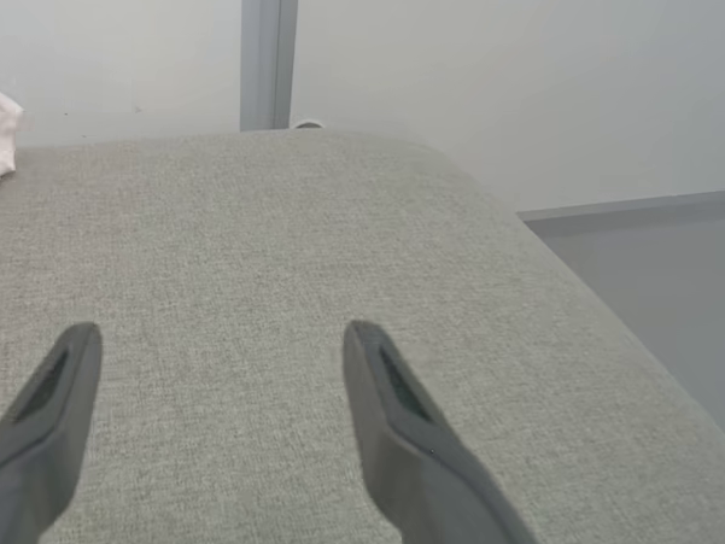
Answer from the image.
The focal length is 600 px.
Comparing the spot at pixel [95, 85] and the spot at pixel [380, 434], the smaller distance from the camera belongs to the spot at pixel [380, 434].
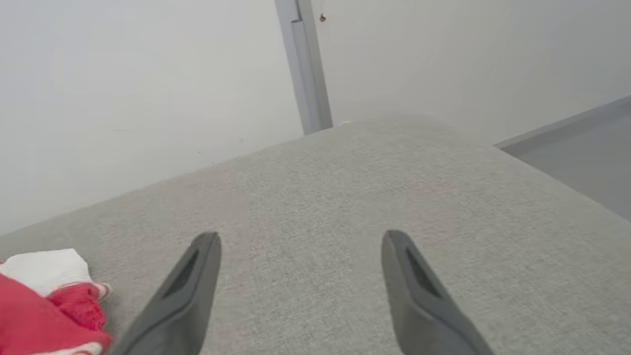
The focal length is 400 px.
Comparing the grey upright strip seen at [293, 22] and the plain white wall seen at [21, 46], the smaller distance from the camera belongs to the plain white wall.
